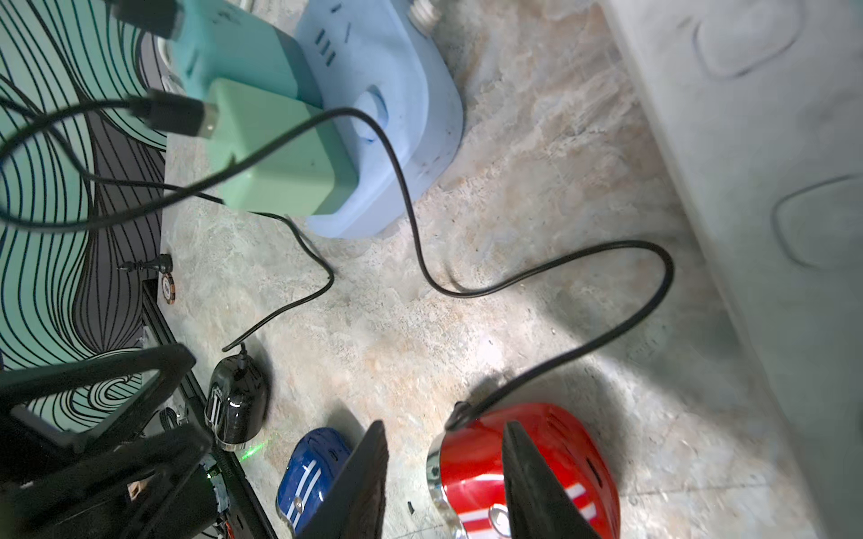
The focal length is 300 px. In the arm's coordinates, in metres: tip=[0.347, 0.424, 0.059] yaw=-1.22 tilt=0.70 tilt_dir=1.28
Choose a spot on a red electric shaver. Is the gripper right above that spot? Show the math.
Red electric shaver: at (552, 448)
Going straight down, the gripper lands at: (498, 383)
Offset right in the picture ≈ 0.029 m
Offset up in the picture ≈ -0.005 m
Picture right, in the arm's axes = (cos(yaw), sin(yaw)) = (cos(-1.22), sin(-1.22)) = (0.344, -0.939)
Picture up, in the arm's axes = (-sin(yaw), cos(yaw)) = (0.939, 0.344)
Move = offset right × picture right + offset up × picture up = 0.029 × (0.344, -0.939) + (-0.005) × (0.939, 0.344) = (0.005, -0.029) m
Goal = tip + move = (0.347, 0.424) + (0.005, -0.029) = (0.352, 0.395) m
Length of the move = √(0.005² + (-0.029)²) = 0.029 m
Lined up (within 0.02 m)? 0.029 ≥ 0.02, so no
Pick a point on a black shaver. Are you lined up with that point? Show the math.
Black shaver: at (237, 401)
Going straight down, the gripper lands at: (498, 383)
Offset right in the picture ≈ -0.222 m
Offset up in the picture ≈ -0.066 m
Picture right, in the arm's axes = (cos(yaw), sin(yaw)) = (cos(-1.22), sin(-1.22)) = (0.344, -0.939)
Picture up, in the arm's axes = (-sin(yaw), cos(yaw)) = (0.939, 0.344)
Move = offset right × picture right + offset up × picture up = -0.222 × (0.344, -0.939) + (-0.066) × (0.939, 0.344) = (-0.138, 0.186) m
Goal = tip + move = (0.347, 0.424) + (-0.138, 0.186) = (0.209, 0.610) m
Length of the move = √((-0.138)² + 0.186²) = 0.232 m
Lined up (within 0.02 m)? 0.232 ≥ 0.02, so no
